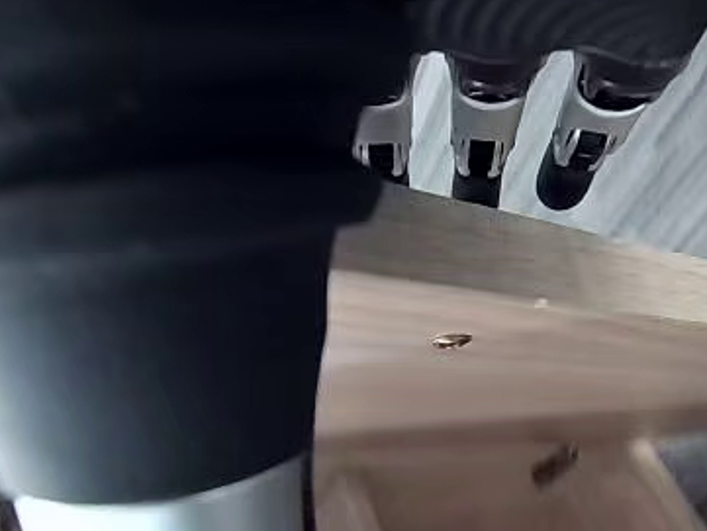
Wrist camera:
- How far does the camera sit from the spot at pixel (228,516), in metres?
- 0.059 m or so.
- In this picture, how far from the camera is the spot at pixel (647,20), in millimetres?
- Approximately 84 mm.
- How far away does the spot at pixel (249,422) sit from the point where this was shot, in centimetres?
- That's 6.0 cm.
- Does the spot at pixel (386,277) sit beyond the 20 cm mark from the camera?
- no
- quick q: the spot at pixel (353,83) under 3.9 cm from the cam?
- no
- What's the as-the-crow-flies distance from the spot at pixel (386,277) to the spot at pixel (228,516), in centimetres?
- I'd say 6.0 cm.
